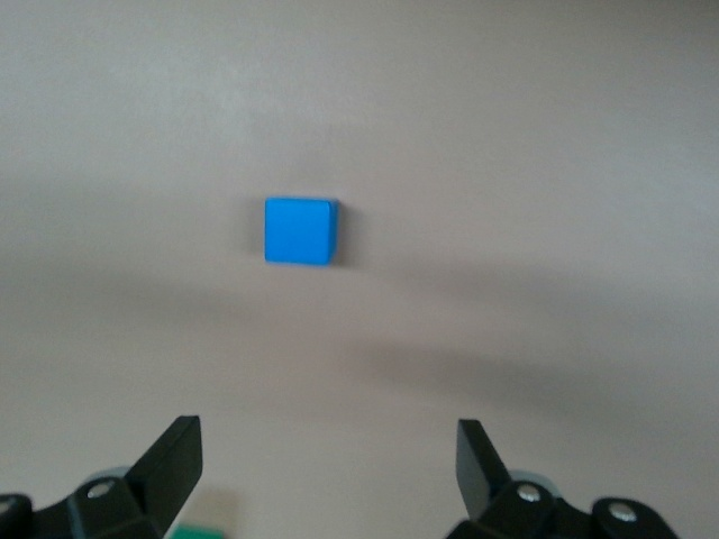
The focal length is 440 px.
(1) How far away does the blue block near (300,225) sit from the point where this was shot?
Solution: Roughly 32.4 cm
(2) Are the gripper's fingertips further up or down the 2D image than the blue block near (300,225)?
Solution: Down
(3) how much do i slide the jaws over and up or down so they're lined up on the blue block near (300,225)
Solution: 3.4 cm left, then 7.5 cm up
